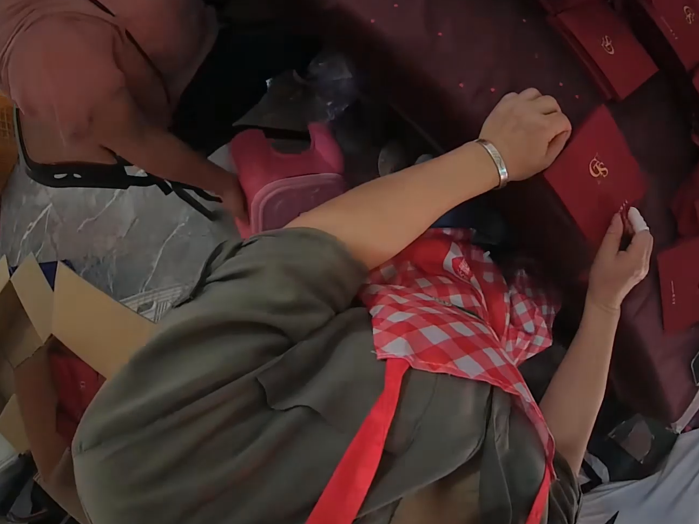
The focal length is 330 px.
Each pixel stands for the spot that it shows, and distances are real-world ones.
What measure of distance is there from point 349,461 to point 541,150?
324 mm

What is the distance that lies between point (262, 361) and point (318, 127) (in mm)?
645

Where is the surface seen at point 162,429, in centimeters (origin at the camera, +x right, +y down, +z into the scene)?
(-8.3, 7.4, 11.6)

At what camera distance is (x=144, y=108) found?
455 millimetres

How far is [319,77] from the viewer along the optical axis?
614mm

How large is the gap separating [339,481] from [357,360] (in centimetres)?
7.6

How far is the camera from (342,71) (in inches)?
22.03

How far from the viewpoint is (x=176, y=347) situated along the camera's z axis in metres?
0.141

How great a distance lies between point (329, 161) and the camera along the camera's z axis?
0.687m

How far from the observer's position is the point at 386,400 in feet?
0.533

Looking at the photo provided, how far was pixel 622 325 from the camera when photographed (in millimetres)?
354

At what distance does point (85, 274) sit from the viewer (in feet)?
4.231

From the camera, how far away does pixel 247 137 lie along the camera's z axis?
654 mm

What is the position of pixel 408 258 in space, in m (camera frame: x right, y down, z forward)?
(0.071, -0.004, 0.392)

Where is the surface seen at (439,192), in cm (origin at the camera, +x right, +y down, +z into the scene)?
(8.7, -6.8, 31.1)
